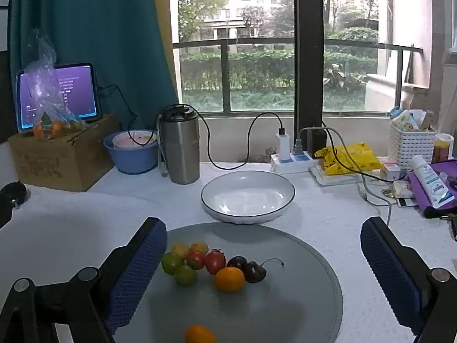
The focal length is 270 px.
Relative to the cardboard box at (62, 156), tell me if the blue bowl at (133, 152) is right or left in the image.
right
With the empty white bowl at (248, 195) as reference, answer right or left: where is the steel tumbler in the image?
left
Imagine someone sliding the steel tumbler over to the power strip. Right or left, in the image?
right
